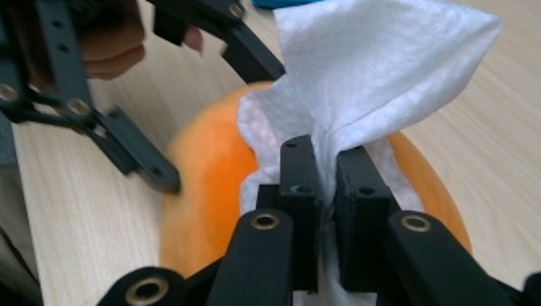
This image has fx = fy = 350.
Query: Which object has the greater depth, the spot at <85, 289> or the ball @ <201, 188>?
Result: The more distant is the spot at <85, 289>.
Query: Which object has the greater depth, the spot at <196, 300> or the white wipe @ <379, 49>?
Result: The more distant is the white wipe @ <379, 49>.
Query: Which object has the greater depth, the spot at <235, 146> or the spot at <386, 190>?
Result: The more distant is the spot at <235, 146>.
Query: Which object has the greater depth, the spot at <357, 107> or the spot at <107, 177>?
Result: The more distant is the spot at <107, 177>.
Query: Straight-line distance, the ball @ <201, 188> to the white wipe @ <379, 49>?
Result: Estimated: 2.7 inches.
